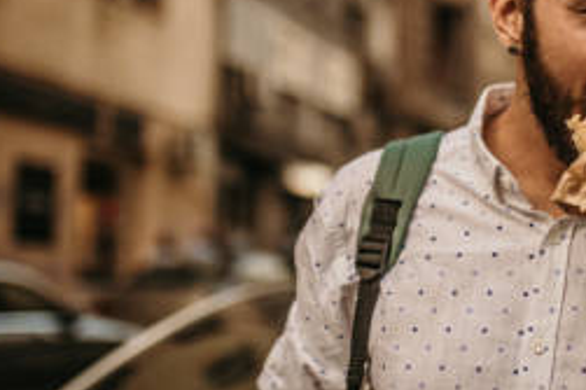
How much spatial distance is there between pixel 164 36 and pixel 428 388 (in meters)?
21.0

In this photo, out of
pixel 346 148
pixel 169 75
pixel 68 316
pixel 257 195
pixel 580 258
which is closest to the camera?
pixel 580 258

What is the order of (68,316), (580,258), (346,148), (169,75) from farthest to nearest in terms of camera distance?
(346,148)
(169,75)
(68,316)
(580,258)

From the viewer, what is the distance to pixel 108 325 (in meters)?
12.1

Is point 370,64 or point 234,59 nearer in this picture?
point 234,59

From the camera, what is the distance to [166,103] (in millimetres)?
22658

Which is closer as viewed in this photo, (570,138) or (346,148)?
(570,138)

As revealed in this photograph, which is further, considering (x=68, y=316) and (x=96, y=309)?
(x=96, y=309)

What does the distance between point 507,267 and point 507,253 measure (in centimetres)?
2

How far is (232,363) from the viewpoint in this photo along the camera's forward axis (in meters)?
3.70

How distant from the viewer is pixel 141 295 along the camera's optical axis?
14.9 m

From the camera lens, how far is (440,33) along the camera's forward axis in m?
46.9

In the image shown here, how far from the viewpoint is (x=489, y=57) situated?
170 ft

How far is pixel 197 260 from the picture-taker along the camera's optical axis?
56.4ft

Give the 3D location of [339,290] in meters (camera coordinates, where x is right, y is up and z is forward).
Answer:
(0.08, -0.16, 2.00)

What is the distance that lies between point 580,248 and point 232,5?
23.6m

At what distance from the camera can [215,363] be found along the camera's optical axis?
12.1ft

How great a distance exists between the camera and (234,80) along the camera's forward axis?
83.1ft

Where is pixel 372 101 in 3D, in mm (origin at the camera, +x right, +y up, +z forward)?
(2460, 2895, 36982)

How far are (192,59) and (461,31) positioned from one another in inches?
972

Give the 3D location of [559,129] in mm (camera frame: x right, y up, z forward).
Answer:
(420, 103, 1856)

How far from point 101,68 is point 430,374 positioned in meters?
18.8

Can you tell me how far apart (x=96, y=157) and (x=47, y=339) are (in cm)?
1013
